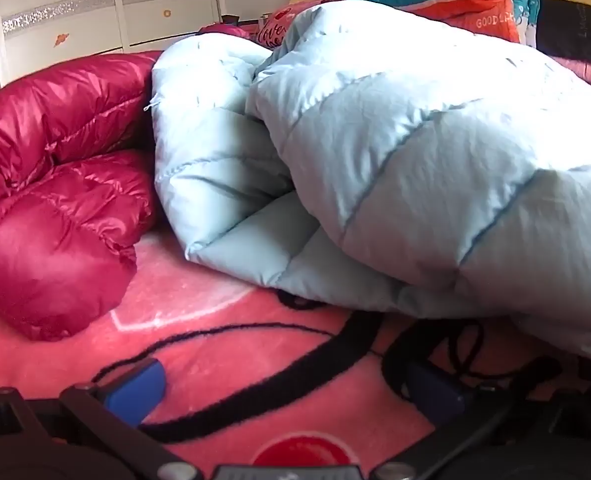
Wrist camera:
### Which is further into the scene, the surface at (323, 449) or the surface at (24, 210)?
The surface at (24, 210)

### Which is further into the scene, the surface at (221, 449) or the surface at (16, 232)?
The surface at (16, 232)

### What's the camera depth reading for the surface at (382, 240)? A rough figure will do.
About 12 cm

